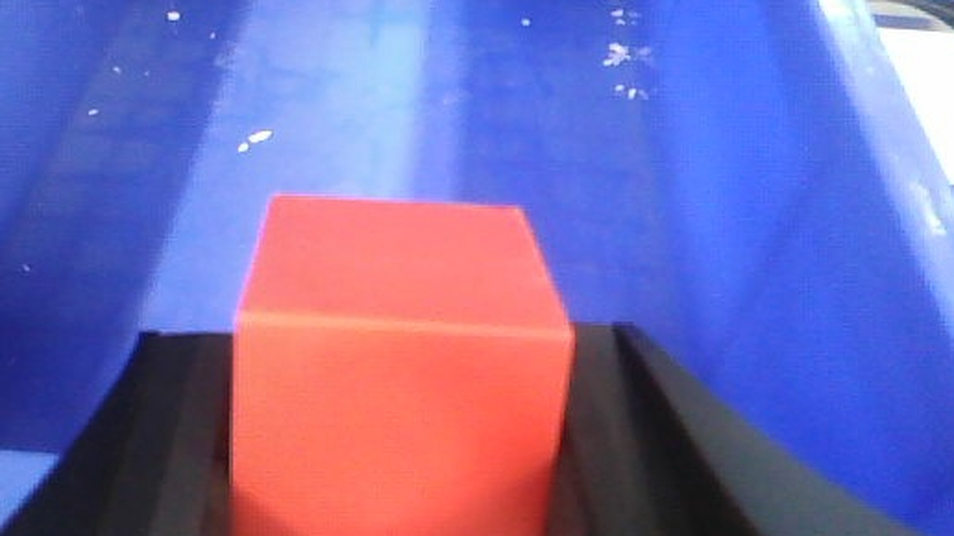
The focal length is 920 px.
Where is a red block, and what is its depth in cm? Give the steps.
Position in the image: (402, 396)
Opposite edges: (232, 390), (566, 407)
Size in the image = √((566 - 232)² + (407 - 390)²) = 334 px
Actual size ≈ 3.4 cm
Distance from the camera = focal length × actual size / size in the image = 920 × 3.4 / 334 = 9.4 cm
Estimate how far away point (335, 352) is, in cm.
9.1
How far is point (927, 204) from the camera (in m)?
0.235
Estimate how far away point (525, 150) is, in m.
0.486
